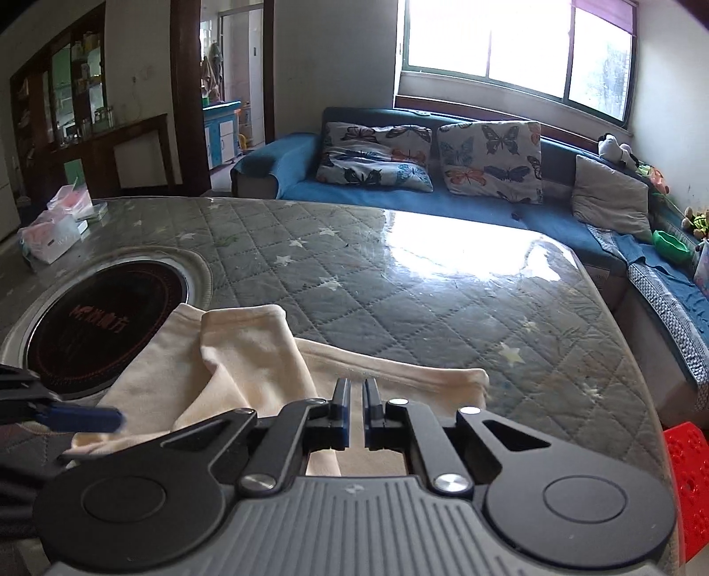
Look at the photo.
(1) What's the depth of pixel (x=308, y=300) in this frame in inches? Leave out the unit.
Solution: 12.8
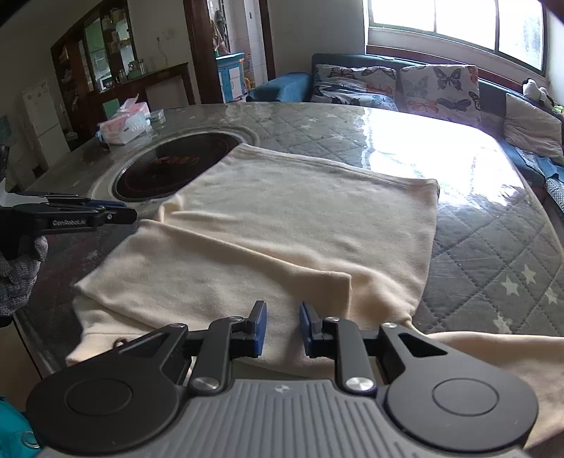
(2) What's the depth of pixel (x=446, y=334) in this frame in inches? Leave out the unit.
Solution: 5.6
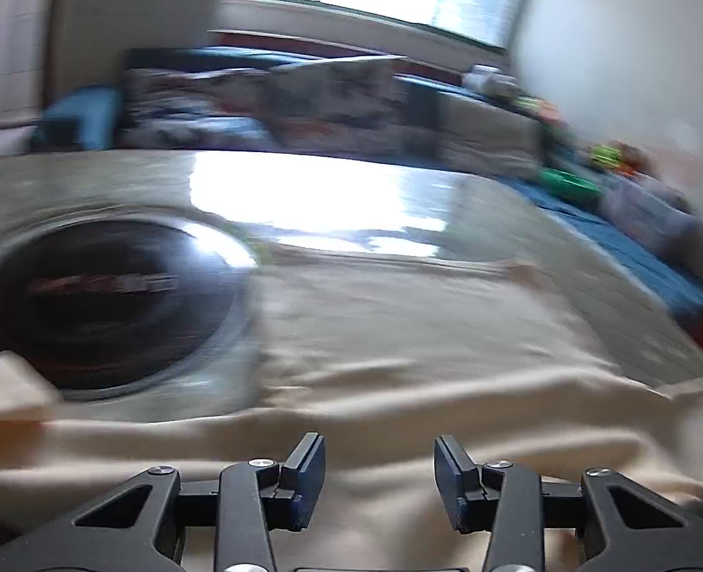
(3) What's the depth of pixel (x=629, y=200) in this frame in inches? Leave out the unit.
Solution: 73.9
